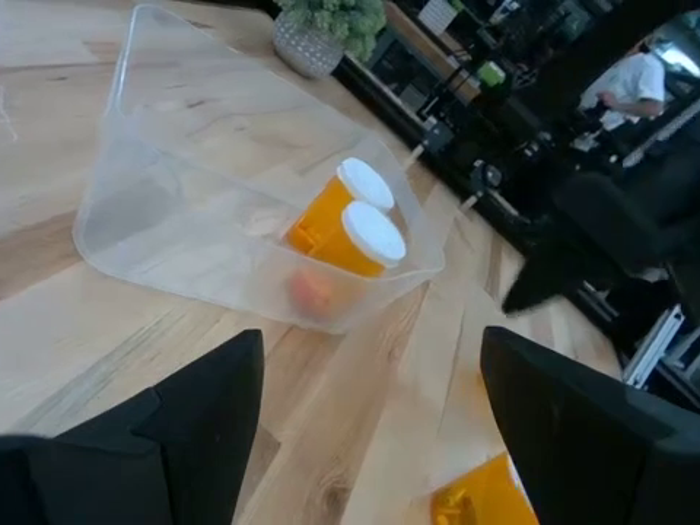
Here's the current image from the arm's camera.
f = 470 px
Right now, the white cap at pixel 371,231 is 170 mm from the gripper tips.
